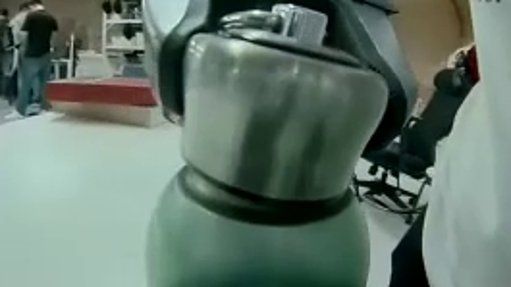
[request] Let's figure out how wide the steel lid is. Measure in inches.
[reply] 2 inches.
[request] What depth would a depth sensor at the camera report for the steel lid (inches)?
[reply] 3 inches.
